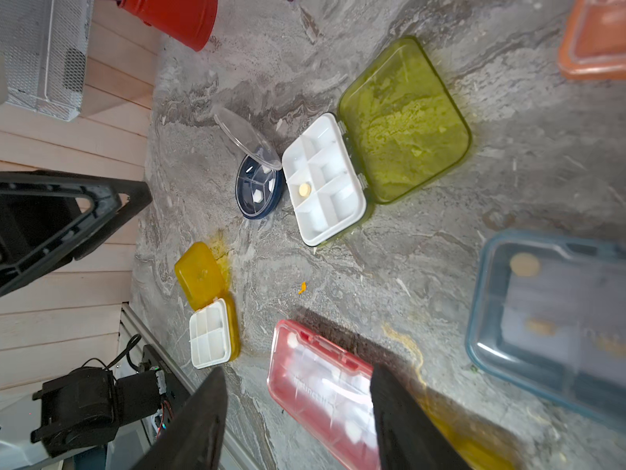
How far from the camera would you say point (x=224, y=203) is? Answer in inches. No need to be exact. 14 inches
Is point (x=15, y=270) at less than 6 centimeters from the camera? No
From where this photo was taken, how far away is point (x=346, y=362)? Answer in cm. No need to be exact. 19 centimeters
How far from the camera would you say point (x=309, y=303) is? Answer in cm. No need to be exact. 24 centimeters
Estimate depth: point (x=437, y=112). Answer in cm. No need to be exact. 18 centimeters
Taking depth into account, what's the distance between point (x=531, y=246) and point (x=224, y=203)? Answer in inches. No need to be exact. 13 inches
